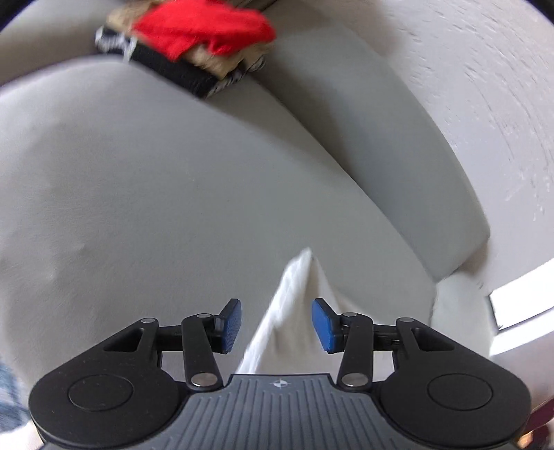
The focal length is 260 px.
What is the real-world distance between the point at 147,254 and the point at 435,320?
644mm

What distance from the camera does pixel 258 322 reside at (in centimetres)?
23.3

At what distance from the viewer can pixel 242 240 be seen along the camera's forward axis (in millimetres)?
275

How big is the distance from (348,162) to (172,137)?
428 mm

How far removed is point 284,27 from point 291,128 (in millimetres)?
296

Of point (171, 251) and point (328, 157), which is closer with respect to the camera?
point (171, 251)

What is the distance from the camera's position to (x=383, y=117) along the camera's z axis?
53.2cm

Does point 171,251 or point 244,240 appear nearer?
point 171,251

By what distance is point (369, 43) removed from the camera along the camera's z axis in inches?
20.45

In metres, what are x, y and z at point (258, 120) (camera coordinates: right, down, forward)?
(-0.043, -0.218, 0.430)

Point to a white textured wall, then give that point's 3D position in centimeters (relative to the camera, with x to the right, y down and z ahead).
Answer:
(467,86), at (52.5, -43.6, 48.3)

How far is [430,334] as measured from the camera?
0.079m

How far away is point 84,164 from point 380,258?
497mm

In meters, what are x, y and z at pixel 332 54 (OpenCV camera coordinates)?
(0.123, -0.449, 0.492)

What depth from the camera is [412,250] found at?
64.1 cm

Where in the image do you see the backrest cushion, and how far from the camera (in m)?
[364,155], 0.571 m

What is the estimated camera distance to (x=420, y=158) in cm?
55.3

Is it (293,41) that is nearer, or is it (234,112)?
(234,112)

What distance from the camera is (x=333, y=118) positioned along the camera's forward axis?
546 millimetres
